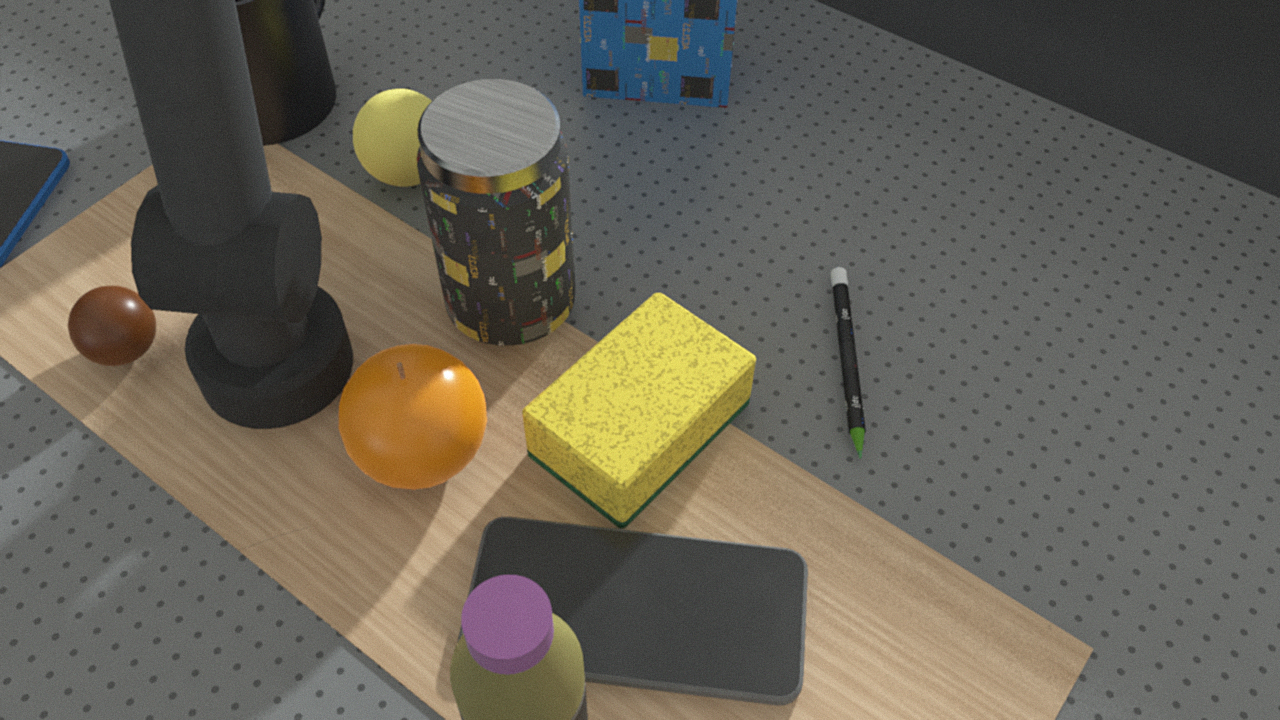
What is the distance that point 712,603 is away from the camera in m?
0.53

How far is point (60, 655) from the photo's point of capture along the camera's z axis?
526 mm

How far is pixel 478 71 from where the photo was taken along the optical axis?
0.77 m

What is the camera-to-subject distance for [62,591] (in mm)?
545

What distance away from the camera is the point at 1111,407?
24.13 inches

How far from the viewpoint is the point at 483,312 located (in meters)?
0.60

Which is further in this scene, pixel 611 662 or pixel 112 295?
pixel 112 295

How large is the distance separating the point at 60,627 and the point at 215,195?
0.21 m

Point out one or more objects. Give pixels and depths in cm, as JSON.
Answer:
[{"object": "ball", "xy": [111, 325], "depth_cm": 59.1}]

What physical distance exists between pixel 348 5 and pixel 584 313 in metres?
0.33

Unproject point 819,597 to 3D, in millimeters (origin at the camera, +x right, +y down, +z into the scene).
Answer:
(85, 112, 544)

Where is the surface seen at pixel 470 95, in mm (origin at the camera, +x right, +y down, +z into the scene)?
(-82, -128, 557)

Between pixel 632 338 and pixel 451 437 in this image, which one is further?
pixel 632 338

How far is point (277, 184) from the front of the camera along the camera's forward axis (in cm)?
70.4

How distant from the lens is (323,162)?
2.357 ft

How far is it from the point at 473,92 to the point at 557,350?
148 mm

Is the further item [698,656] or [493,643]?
[698,656]

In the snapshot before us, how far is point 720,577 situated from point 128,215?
1.369 ft
